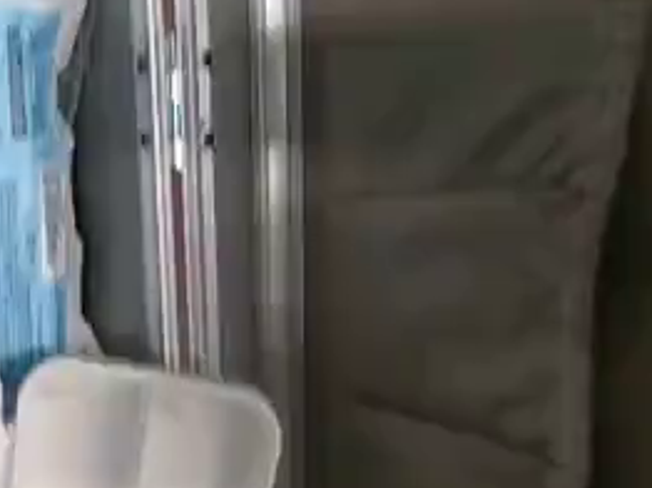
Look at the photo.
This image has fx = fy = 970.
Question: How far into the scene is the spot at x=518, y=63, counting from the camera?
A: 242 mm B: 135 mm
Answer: A

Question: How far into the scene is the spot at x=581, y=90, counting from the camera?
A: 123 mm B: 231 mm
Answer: B

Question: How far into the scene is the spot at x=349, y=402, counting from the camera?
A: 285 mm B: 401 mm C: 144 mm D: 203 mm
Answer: A

